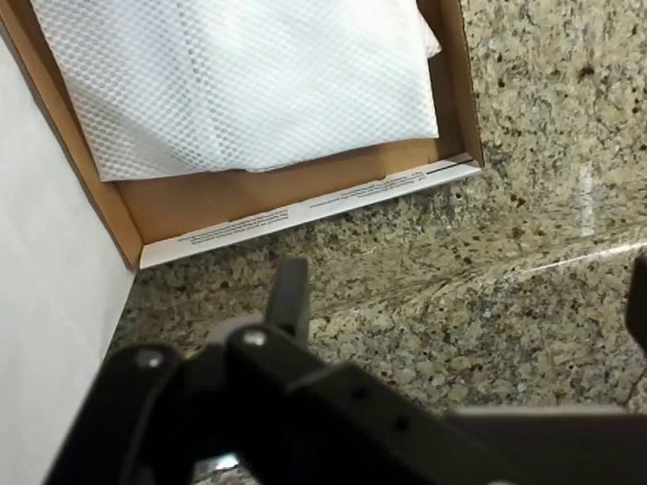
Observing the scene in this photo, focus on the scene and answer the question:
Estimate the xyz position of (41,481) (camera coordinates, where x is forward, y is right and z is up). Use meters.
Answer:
(0.344, -0.155, -0.132)

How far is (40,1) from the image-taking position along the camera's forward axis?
0.430 m

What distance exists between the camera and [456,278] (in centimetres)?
50.7

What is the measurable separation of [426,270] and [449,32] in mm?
206

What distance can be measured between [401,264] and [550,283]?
0.440 feet

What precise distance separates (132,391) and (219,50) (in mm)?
401

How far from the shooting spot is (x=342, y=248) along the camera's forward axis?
59.1cm

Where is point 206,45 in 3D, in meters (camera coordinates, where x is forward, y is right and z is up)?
(0.458, -0.089, 0.151)

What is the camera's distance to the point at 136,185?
53.7cm

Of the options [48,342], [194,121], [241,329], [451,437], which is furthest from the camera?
[194,121]

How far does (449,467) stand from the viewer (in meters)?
0.074

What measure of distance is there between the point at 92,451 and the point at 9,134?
0.390 meters

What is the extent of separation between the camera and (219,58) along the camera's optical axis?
46.3 centimetres

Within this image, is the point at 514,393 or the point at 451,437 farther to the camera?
the point at 514,393

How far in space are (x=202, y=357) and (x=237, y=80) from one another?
0.386m

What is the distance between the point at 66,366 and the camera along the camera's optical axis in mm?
404

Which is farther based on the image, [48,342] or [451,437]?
[48,342]

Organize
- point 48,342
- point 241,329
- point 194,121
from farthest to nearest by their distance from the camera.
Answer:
point 194,121 → point 48,342 → point 241,329

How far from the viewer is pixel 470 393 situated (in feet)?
1.762

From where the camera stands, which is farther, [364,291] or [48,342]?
[364,291]

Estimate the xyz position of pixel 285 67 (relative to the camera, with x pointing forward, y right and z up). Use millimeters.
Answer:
(471, -30, 139)

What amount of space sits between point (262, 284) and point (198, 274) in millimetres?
62

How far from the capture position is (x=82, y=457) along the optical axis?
0.088m
